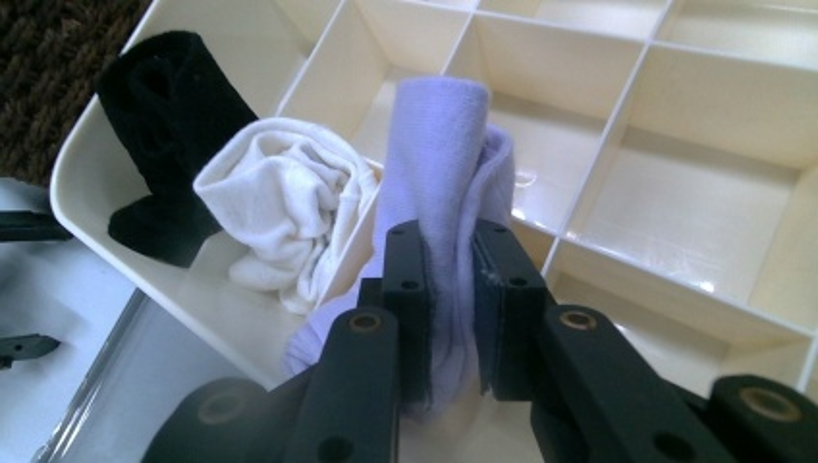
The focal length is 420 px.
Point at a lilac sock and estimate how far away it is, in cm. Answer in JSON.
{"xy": [446, 186], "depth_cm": 9.2}
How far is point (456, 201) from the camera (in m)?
0.09
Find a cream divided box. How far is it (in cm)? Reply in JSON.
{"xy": [654, 103], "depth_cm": 14.2}
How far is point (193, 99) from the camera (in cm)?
14.0
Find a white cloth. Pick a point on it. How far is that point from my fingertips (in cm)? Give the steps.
Where the fingertips would meet: pixel (441, 255), depth ≈ 11.2 cm
White cloth: pixel (284, 188), depth ≈ 14.3 cm
Ahead = object depth − fingertip depth = 14.3 − 11.2 = 3.1 cm
Right of the fingertips ≈ -5.1 cm
Down from the fingertips ≈ -2.1 cm
Straight-line distance = √(ahead² + right² + down²) = √(3.1² + (-5.1)² + (-2.1)²) = 6.3 cm
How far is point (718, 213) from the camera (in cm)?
14.3
